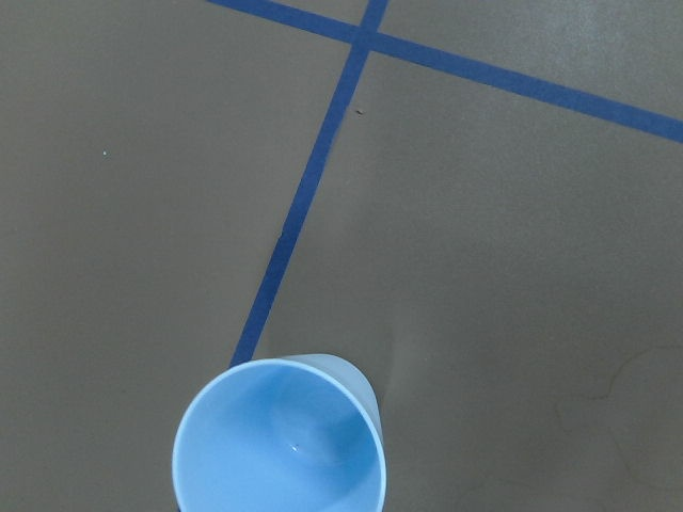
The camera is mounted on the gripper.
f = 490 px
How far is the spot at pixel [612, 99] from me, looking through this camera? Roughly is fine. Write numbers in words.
Twenty-four centimetres.
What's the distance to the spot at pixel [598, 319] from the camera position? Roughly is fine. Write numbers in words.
Twenty-four centimetres.
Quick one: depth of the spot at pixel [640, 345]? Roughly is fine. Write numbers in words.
Twenty-three centimetres.
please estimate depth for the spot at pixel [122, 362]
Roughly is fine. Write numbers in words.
Twenty-seven centimetres.
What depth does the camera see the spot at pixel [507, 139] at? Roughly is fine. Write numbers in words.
Twenty-five centimetres.
